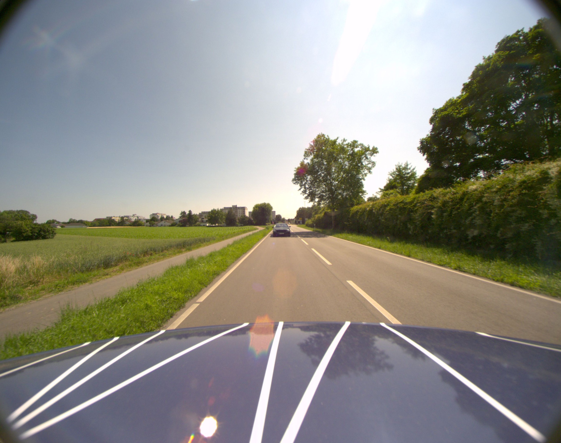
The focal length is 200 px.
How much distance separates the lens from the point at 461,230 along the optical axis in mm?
8179

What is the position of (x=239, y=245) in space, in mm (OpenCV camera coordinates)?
(-2691, 1388, 12524)

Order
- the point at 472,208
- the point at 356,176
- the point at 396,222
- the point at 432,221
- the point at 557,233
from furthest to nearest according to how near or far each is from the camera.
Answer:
the point at 356,176
the point at 396,222
the point at 432,221
the point at 472,208
the point at 557,233

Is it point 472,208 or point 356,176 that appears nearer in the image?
point 472,208

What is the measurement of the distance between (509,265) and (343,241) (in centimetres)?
961

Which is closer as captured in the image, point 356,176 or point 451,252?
point 451,252

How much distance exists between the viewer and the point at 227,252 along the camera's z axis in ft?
33.3

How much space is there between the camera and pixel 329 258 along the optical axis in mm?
8657

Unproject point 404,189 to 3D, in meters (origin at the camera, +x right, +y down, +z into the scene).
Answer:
(14.54, -4.04, 23.29)

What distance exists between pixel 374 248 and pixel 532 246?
586cm

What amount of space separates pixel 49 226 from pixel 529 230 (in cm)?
6126

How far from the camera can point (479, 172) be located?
12.7 m

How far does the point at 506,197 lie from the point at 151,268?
49.3 feet

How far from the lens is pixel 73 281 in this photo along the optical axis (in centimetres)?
795

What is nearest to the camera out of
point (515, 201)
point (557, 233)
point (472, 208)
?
point (557, 233)

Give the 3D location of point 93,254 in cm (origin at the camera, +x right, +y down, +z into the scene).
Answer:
(-1201, 200, 1258)

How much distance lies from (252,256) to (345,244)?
22.6ft

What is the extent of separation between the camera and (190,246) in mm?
18414

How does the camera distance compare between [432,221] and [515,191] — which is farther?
[432,221]

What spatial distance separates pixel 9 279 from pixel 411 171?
31.5 m

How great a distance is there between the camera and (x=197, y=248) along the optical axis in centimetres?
1785

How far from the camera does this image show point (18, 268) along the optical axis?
7.91m

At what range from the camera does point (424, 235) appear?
1048 centimetres
